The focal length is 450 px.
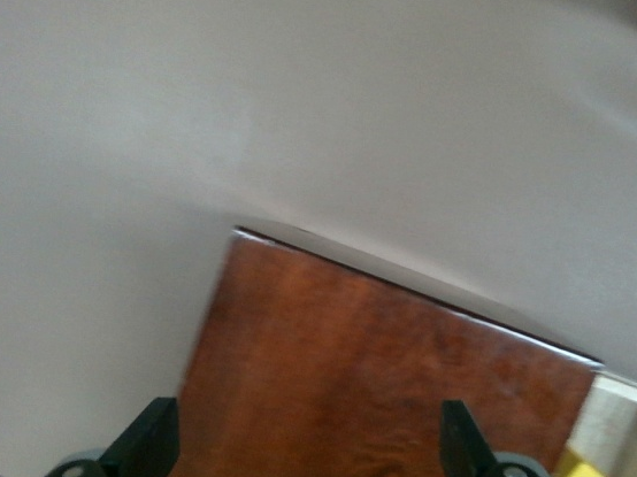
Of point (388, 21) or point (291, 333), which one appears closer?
point (291, 333)

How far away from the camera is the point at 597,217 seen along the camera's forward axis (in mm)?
476

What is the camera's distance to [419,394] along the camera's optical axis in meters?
0.291

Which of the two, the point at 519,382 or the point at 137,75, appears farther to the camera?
the point at 137,75

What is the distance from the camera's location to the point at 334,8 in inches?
19.64

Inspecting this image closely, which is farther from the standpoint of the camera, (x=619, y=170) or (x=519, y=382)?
(x=619, y=170)

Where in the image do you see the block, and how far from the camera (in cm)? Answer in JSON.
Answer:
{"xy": [574, 470], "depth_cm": 34.5}

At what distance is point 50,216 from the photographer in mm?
540

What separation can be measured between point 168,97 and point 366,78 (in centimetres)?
22.6

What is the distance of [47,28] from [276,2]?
0.268 meters

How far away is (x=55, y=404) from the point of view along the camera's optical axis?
547mm

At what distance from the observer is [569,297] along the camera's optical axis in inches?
18.96

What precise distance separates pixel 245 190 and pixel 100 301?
0.220m

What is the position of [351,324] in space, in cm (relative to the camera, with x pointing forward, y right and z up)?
(29.4, 2.2, -5.7)

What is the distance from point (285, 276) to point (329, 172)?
23.2 centimetres

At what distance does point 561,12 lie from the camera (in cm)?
47.4

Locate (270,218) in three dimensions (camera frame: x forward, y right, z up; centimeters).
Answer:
(51.3, -5.4, 2.2)

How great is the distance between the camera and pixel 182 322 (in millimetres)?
528
